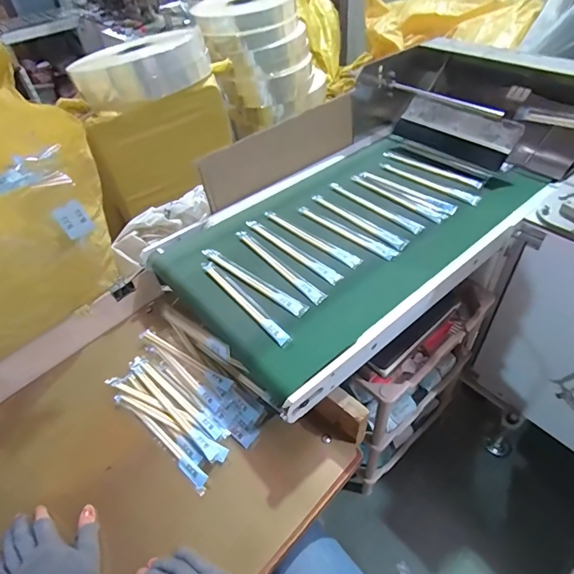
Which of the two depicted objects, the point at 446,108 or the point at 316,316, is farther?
the point at 446,108

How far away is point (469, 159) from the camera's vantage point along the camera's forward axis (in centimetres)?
84.0

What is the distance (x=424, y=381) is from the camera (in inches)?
34.43

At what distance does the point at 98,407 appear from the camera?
640mm

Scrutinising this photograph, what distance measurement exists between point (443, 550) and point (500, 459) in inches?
10.76

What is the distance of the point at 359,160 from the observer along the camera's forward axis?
895mm

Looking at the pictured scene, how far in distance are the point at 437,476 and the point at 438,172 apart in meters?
0.74

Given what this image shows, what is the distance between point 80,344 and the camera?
728 millimetres

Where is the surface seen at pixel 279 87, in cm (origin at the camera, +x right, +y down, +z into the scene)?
(-2.7, -75.7, 151.5)

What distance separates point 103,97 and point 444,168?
904 mm

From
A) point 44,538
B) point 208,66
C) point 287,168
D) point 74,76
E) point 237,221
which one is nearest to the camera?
point 44,538

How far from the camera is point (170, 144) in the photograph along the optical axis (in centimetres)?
119.6

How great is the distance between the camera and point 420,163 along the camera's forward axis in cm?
88.3

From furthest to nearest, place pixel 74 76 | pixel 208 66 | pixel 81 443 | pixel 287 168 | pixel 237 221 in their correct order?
pixel 208 66
pixel 74 76
pixel 287 168
pixel 237 221
pixel 81 443

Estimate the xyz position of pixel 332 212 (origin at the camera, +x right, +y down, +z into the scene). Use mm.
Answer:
(87, -144, 773)

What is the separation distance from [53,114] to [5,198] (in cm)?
27.2

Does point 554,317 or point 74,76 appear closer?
point 554,317

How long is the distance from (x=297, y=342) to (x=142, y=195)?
86.1 centimetres

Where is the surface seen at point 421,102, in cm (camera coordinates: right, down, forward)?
(29.5, -40.4, 87.5)

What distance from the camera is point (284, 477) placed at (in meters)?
0.55

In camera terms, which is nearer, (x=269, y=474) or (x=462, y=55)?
(x=269, y=474)

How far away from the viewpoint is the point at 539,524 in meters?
0.92

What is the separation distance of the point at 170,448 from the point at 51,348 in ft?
0.95
